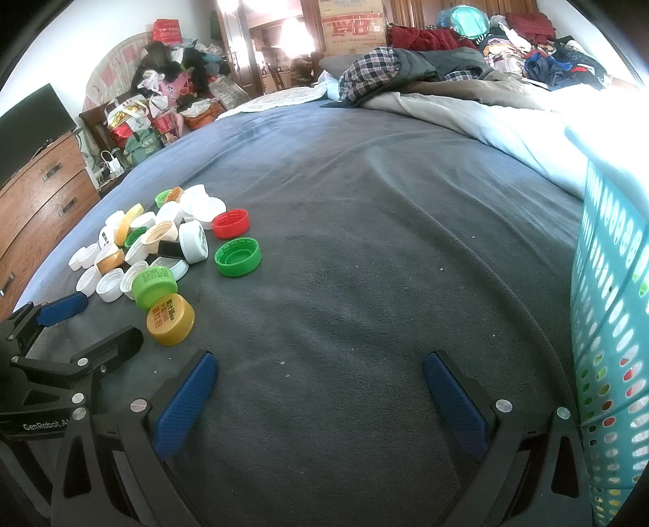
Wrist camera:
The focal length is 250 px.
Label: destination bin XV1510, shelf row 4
**Which has the lower depth value, the green cap at x=238, y=256 or the spot at x=513, y=292? Answer in JSON.**
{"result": "spot at x=513, y=292"}

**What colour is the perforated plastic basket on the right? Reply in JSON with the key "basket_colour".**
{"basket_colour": "turquoise"}

**By what amount is the spot at x=136, y=151 deeper than the red cap at x=231, y=223, in centimetres? Answer in JSON.**
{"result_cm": 77.6}

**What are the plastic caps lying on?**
They are lying on a bed covered with a dark grey sheet.

**From where the camera sits, does the spot at x=359, y=395 lie nearer than the spot at x=205, y=142? Answer in JSON.**
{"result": true}

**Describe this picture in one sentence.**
A pile of white, green, red, yellow and tan plastic caps sits on a dark grey bed, with black and blue gripper jaws in front, a perforated basket on the right and heaps of clothes in the background.

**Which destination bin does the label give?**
The label gives destination bin XV1510.

